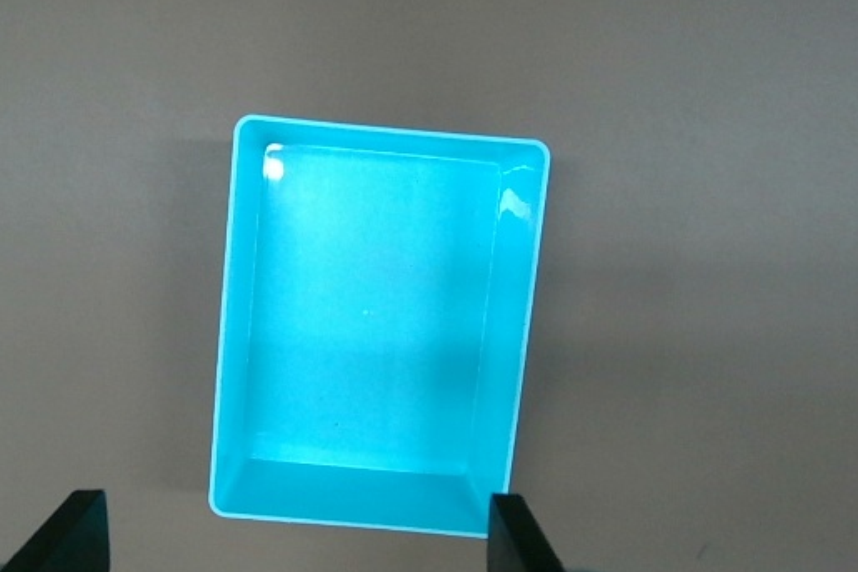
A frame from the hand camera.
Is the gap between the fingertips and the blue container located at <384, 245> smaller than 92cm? yes
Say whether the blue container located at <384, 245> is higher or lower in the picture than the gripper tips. higher
